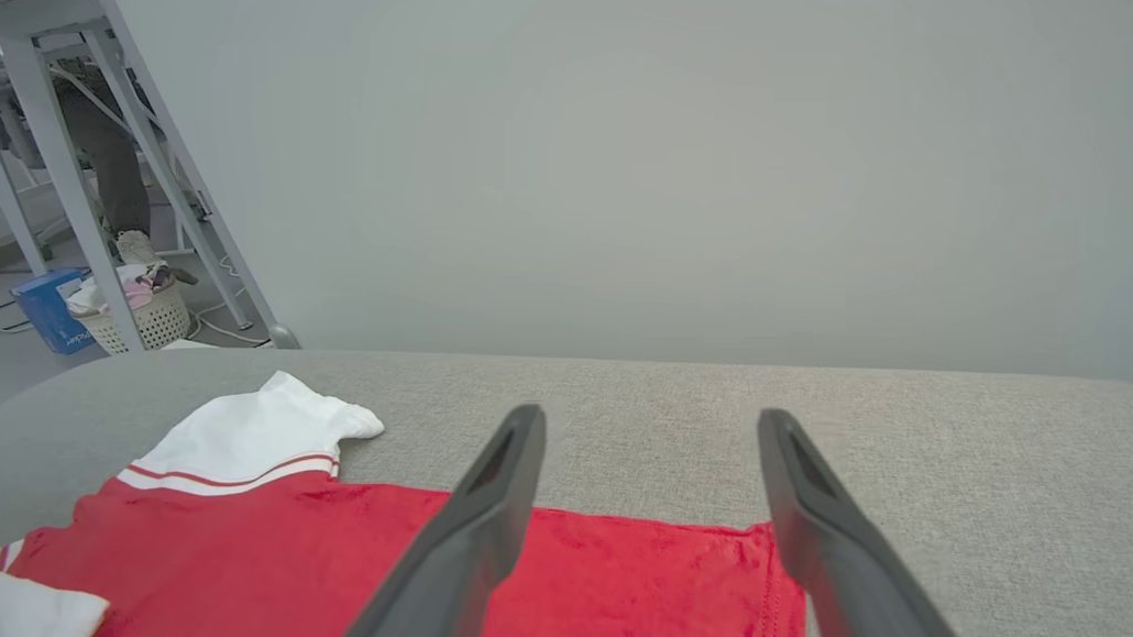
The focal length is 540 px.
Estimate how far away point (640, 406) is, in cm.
38.4
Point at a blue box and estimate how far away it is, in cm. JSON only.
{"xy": [47, 309], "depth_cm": 145.0}
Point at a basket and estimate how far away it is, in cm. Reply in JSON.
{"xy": [163, 318], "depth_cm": 136.5}
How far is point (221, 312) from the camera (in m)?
1.552
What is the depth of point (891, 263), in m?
0.529
